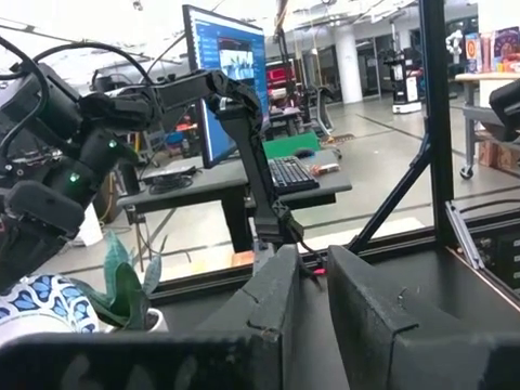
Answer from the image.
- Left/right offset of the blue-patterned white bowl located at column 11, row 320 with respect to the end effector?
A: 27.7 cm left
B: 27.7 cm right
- A
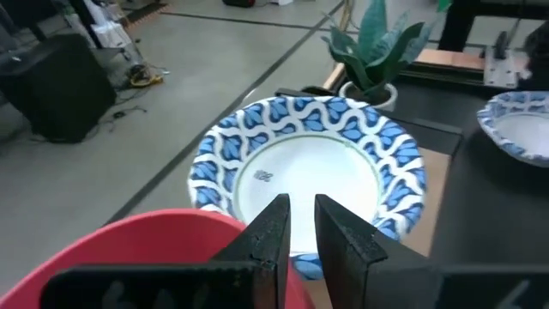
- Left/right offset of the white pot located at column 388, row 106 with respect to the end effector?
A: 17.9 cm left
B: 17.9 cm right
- B
